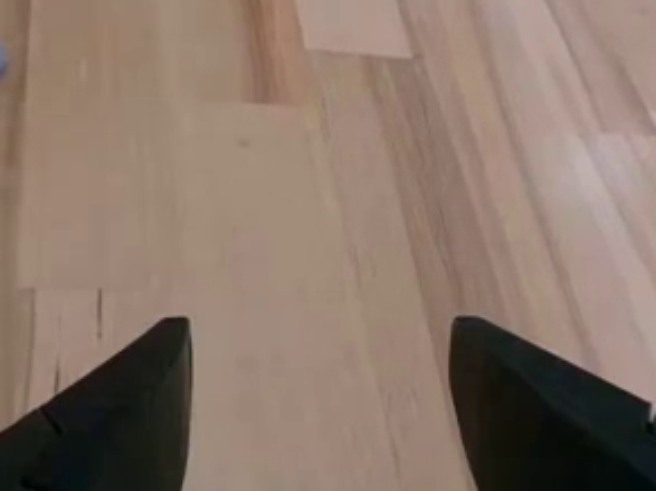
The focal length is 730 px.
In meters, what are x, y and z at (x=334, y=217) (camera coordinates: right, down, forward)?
(0.001, -0.009, 0.221)

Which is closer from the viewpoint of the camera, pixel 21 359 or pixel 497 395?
pixel 497 395

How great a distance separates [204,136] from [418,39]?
9.9cm

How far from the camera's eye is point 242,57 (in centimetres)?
24.2

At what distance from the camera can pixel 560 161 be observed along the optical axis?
263 mm

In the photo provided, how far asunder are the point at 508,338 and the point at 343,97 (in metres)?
0.161

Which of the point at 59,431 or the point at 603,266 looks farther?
the point at 603,266

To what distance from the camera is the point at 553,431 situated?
8.0cm

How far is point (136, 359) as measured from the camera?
85 mm

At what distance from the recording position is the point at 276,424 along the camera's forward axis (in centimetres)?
18.4

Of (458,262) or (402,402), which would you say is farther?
(458,262)

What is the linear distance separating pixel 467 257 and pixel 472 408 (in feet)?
0.430

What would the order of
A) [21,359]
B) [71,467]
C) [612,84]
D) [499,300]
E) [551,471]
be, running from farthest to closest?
1. [612,84]
2. [499,300]
3. [21,359]
4. [551,471]
5. [71,467]

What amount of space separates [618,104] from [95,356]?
219 mm

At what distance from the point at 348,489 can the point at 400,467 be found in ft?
0.051

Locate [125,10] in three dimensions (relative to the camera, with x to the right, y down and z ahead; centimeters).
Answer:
(-6.8, -7.9, 23.7)

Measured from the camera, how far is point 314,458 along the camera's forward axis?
0.599 feet

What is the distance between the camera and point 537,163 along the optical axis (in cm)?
25.9

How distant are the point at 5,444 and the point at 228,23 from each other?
208 millimetres

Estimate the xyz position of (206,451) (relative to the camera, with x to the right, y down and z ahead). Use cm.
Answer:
(-3.0, 5.0, 17.5)

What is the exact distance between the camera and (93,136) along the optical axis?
209 millimetres

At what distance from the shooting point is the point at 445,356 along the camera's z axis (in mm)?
209

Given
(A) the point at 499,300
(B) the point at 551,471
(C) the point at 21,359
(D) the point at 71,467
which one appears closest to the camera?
(D) the point at 71,467
